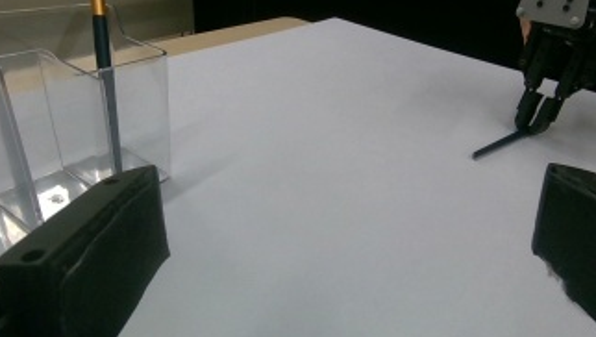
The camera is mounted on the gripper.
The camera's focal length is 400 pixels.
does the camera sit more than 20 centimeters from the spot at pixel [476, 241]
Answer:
yep
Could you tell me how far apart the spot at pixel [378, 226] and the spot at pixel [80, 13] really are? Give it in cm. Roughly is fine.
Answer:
approx. 22 centimeters
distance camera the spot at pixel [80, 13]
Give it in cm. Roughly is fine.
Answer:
approx. 23 centimeters
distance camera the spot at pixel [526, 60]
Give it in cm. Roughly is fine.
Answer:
approx. 39 centimeters
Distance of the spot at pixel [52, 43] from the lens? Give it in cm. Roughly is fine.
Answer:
approx. 23 centimeters
